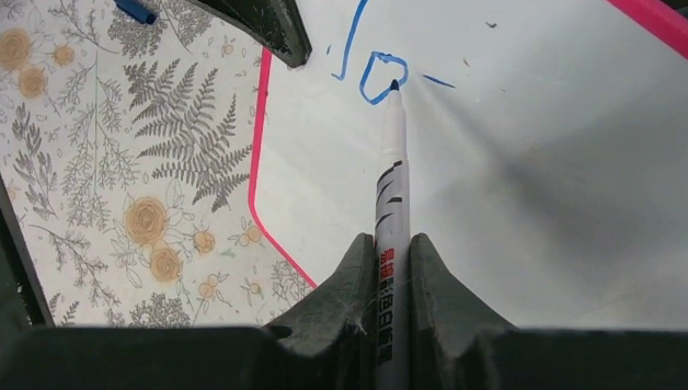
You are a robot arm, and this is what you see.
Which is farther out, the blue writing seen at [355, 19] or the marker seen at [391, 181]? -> blue writing
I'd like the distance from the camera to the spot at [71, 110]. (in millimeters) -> 445
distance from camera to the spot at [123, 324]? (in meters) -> 0.432
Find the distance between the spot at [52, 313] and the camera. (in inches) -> 17.1
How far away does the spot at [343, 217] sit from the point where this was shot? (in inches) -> 10.4
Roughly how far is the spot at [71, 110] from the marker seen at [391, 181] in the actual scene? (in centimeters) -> 40.0
